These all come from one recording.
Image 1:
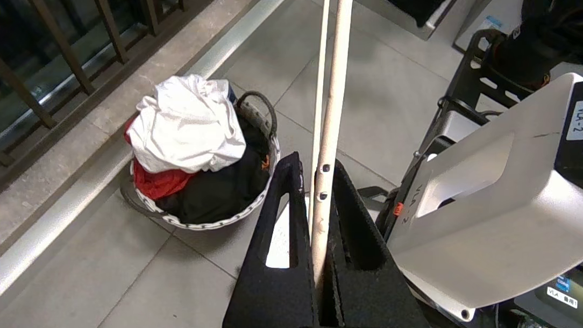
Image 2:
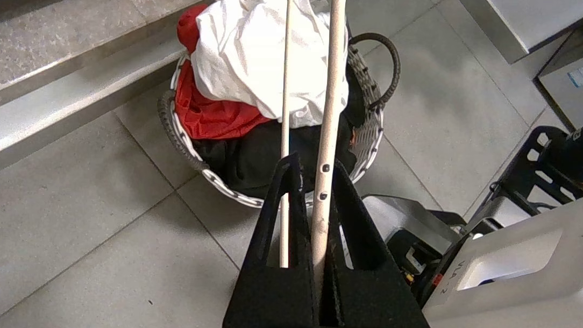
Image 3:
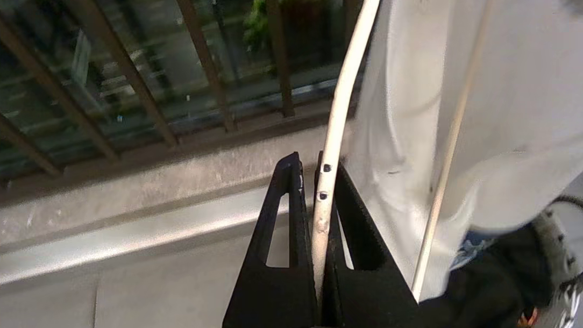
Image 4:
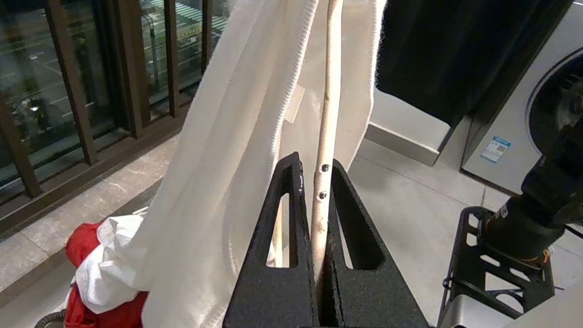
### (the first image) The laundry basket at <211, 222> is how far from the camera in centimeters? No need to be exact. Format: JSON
{"value_cm": 83}

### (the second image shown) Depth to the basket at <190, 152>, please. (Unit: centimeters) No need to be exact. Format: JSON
{"value_cm": 51}

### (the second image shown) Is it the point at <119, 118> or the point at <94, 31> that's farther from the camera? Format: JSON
{"value": "point at <119, 118>"}

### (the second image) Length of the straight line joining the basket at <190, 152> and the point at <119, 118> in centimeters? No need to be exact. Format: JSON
{"value_cm": 40}

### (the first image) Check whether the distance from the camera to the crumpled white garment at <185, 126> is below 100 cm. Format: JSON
{"value": true}

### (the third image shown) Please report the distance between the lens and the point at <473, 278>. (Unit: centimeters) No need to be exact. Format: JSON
{"value_cm": 54}

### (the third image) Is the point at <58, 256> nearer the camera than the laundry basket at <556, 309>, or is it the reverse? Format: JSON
{"value": "laundry basket at <556, 309>"}

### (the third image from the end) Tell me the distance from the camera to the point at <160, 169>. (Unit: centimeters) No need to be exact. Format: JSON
{"value_cm": 80}

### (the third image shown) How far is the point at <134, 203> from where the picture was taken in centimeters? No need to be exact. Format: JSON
{"value_cm": 73}

